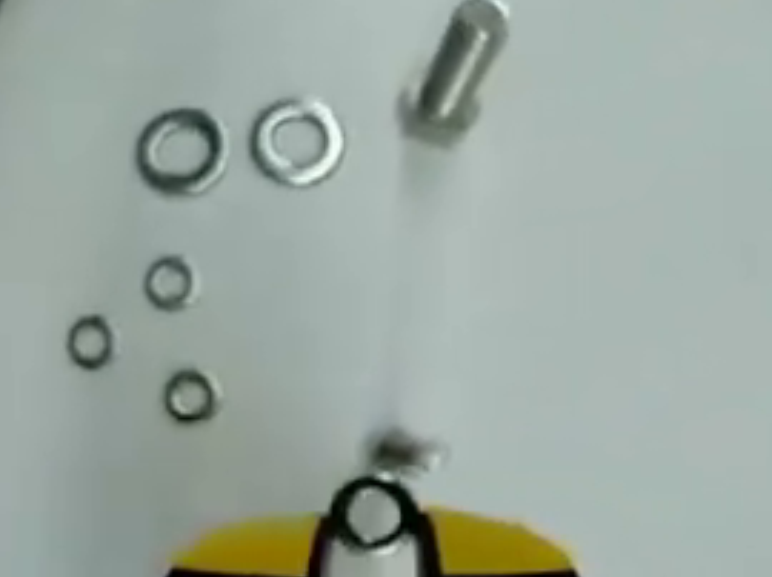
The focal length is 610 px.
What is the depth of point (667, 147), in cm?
25.5
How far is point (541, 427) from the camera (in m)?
0.211
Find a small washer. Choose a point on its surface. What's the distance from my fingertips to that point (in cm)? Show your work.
Where the fingertips would meet: pixel (371, 525), depth ≈ 12.5 cm
Small washer: pixel (295, 109), depth ≈ 23.6 cm
Ahead = object depth - fingertip depth = 23.6 - 12.5 = 11.1 cm
Right of the fingertips ≈ -2.7 cm
Down from the fingertips ≈ -11.7 cm
Distance = √(ahead² + right² + down²) = √(11.1² + (-2.7)² + (-11.7)²) = 16.4 cm
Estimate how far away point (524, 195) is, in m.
0.237
